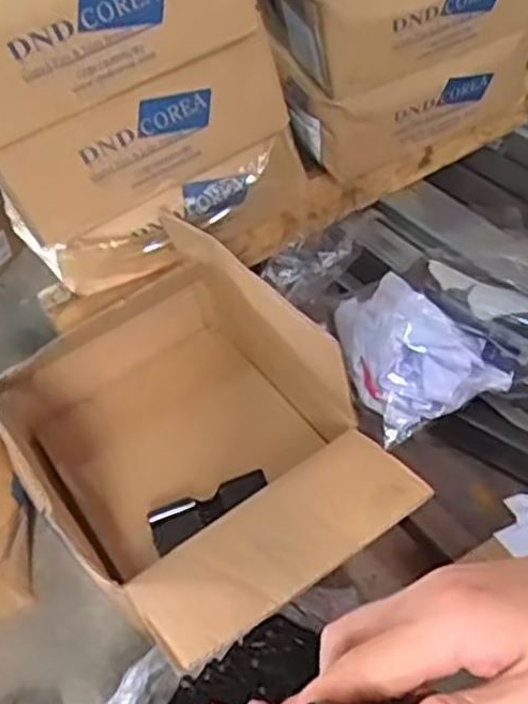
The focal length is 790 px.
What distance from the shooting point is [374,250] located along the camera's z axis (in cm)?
105.0

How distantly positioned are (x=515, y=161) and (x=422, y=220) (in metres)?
0.177

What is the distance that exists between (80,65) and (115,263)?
26.5 centimetres

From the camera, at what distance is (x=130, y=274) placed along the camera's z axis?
3.099ft

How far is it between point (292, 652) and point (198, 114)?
54.8cm

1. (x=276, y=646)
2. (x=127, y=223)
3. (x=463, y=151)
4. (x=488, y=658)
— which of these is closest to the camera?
(x=488, y=658)

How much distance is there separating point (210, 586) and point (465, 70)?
677 millimetres

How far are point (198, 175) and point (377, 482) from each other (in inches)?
15.34

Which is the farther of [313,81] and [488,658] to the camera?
[313,81]

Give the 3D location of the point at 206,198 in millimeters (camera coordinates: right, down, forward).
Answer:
(-65, -174, 898)

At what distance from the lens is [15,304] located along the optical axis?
119.2cm

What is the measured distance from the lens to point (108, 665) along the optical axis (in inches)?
33.64

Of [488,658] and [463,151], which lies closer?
[488,658]

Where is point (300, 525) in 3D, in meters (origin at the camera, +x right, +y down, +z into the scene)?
(0.034, 0.156, 0.733)

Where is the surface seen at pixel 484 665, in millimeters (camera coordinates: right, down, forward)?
(80, 113, 291)

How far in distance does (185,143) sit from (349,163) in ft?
0.851

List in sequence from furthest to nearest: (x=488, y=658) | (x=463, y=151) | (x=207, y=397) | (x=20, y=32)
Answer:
(x=463, y=151) > (x=207, y=397) > (x=20, y=32) > (x=488, y=658)

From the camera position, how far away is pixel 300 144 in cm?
100.5

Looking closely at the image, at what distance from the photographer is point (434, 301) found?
2.904ft

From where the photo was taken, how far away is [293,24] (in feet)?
3.050

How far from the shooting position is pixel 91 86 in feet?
2.429

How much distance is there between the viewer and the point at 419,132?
1008 mm
